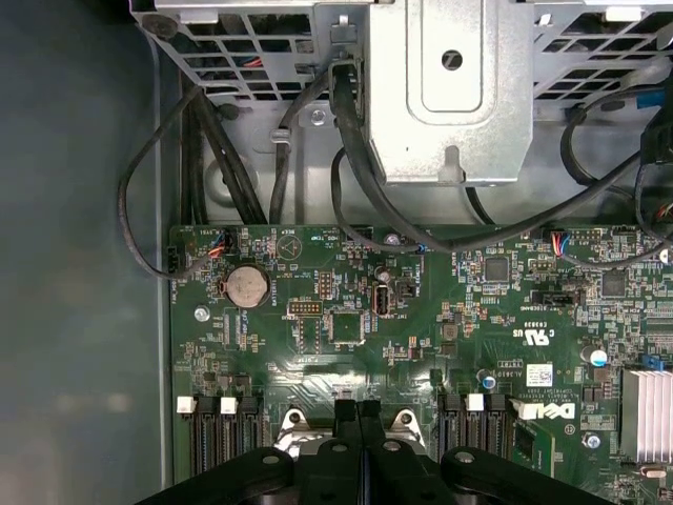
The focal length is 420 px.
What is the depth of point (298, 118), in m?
0.22
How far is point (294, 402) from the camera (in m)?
0.21
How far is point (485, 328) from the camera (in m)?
0.21
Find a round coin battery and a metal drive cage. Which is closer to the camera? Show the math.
Round coin battery: at (249, 285), depth ≈ 20.2 cm
Metal drive cage: at (442, 85), depth ≈ 12.2 cm
Comparison: 12.2 < 20.2
Answer: metal drive cage
